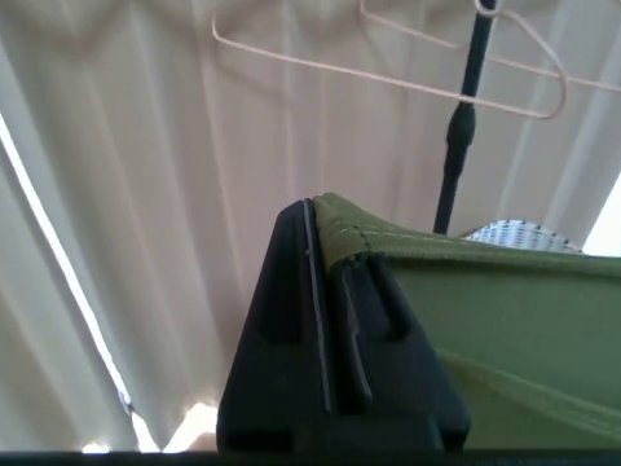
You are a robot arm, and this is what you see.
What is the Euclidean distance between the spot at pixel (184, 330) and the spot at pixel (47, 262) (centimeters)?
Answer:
That's roughly 31.1 cm.
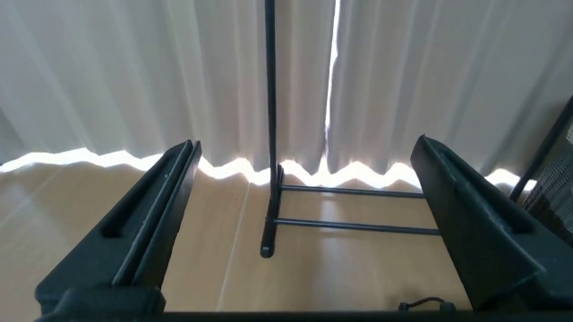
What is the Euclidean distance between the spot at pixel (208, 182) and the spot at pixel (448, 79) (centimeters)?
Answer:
That's roughly 90.4 cm.
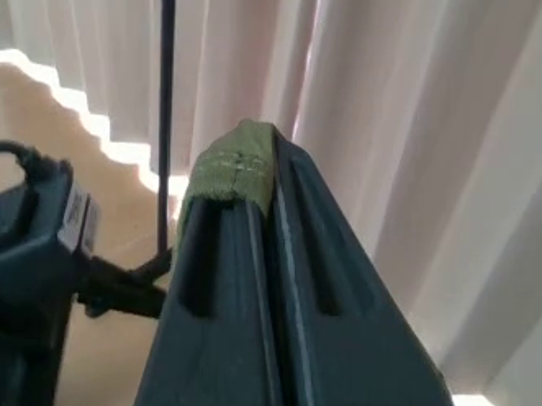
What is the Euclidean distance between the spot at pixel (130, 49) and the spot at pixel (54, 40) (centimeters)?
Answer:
That's roughly 28.7 cm.
